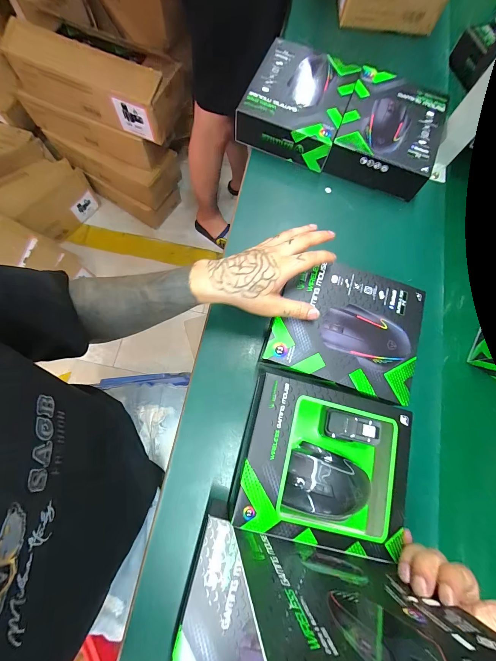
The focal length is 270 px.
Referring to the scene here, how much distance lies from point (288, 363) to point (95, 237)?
1213mm

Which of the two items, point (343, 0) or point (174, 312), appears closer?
point (174, 312)

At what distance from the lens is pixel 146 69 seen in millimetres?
748

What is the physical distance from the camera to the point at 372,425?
0.323 m

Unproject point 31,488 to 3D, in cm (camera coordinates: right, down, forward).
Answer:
(-15.9, 11.6, 19.8)

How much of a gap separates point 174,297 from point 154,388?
27.6 cm

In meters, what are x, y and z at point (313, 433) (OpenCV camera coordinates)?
(0.084, 0.132, 0.347)

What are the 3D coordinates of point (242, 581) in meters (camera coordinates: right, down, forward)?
(-0.005, 0.248, 0.267)

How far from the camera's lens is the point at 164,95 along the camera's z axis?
0.782 metres

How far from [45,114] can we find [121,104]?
1.097 feet

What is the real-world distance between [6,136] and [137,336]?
968 mm

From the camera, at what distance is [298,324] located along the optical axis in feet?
1.100

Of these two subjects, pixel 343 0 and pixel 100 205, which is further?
pixel 100 205

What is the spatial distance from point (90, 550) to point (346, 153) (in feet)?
1.982

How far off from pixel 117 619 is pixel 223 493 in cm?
31.6

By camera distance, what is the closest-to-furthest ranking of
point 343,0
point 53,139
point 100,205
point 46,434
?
point 46,434, point 343,0, point 53,139, point 100,205

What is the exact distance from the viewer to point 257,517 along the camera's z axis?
271 mm

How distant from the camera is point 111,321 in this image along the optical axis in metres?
0.331

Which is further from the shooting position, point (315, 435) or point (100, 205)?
point (100, 205)

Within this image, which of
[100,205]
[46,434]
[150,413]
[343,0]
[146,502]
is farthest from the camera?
[100,205]

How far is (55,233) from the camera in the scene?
43.79 inches

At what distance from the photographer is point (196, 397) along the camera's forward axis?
35.7cm

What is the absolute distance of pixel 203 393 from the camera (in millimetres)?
359
